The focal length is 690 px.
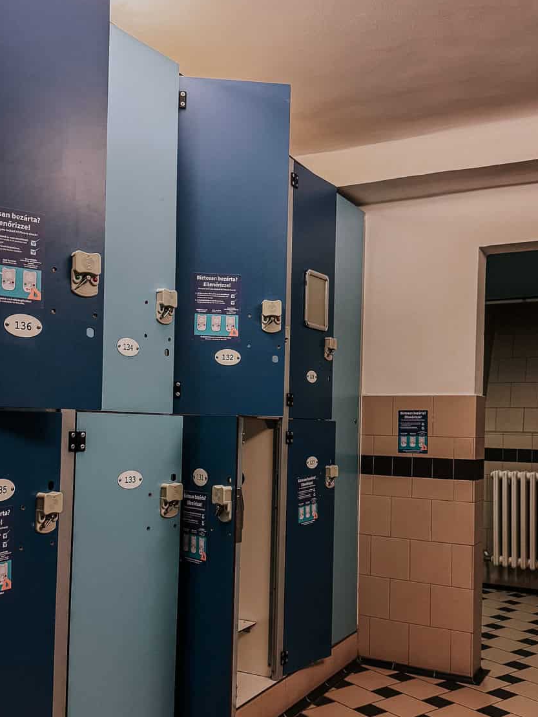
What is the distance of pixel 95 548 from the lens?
2.11 meters

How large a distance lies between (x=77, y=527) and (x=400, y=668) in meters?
2.61

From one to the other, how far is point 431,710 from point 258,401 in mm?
1924

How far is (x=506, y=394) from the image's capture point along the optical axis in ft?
20.5

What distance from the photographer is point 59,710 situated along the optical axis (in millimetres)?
1969

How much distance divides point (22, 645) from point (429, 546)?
258cm

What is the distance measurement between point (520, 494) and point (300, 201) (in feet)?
12.4

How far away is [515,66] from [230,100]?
1.29m

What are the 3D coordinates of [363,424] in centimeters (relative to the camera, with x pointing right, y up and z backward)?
(57, -41, -418)

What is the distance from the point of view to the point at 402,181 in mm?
3862

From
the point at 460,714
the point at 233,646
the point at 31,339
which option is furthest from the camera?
the point at 460,714

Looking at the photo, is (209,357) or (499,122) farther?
(499,122)

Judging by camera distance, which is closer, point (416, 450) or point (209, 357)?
point (209, 357)

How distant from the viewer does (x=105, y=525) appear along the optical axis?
2151mm

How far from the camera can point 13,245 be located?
5.99 ft

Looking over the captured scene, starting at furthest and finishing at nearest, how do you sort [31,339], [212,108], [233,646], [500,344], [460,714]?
1. [500,344]
2. [460,714]
3. [212,108]
4. [233,646]
5. [31,339]

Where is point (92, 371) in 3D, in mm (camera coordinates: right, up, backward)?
(-514, -40, -2028)

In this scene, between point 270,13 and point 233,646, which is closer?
point 233,646

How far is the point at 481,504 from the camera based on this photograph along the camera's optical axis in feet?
12.9

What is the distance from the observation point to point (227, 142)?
2.69 m

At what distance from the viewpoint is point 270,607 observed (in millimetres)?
3178

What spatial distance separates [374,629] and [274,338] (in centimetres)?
218

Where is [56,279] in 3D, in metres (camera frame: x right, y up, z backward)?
(-0.58, 0.21, -1.93)
